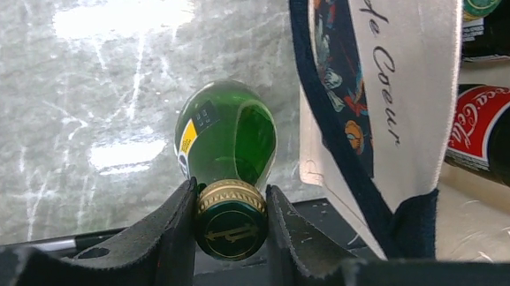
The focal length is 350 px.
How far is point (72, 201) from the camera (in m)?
0.365
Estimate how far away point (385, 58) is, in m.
0.156
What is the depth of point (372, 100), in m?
0.194
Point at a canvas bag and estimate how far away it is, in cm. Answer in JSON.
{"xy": [376, 2], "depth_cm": 14.7}
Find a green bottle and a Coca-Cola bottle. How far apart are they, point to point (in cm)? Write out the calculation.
Green bottle: pixel (225, 128), depth ~ 19.1 cm
Coca-Cola bottle: pixel (490, 141), depth ~ 20.5 cm
Offset across the image ~ 15.8 cm
Depth offset = 20.5 - 19.1 = 1.4 cm
Total distance = sqrt(offset across the image**2 + depth offset**2) = sqrt(15.8**2 + 1.4**2) = 15.9 cm
